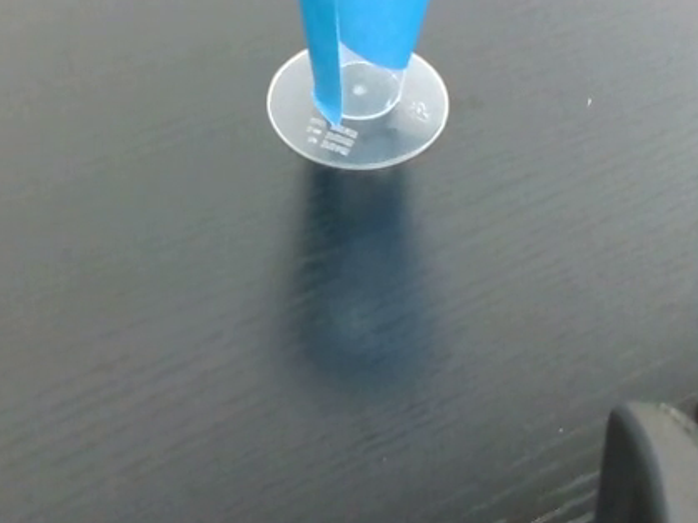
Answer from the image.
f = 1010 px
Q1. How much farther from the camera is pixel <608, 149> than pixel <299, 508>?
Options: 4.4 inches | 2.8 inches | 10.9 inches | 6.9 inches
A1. 2.8 inches

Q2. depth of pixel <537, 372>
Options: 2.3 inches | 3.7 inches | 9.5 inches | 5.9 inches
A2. 9.5 inches

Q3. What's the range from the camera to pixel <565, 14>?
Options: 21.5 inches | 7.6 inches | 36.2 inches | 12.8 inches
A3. 12.8 inches

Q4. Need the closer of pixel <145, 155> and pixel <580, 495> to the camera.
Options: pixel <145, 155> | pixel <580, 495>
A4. pixel <580, 495>

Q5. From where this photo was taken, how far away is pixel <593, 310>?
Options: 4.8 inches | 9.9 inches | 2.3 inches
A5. 9.9 inches

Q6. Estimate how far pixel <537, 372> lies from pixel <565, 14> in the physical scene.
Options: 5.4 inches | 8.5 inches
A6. 5.4 inches

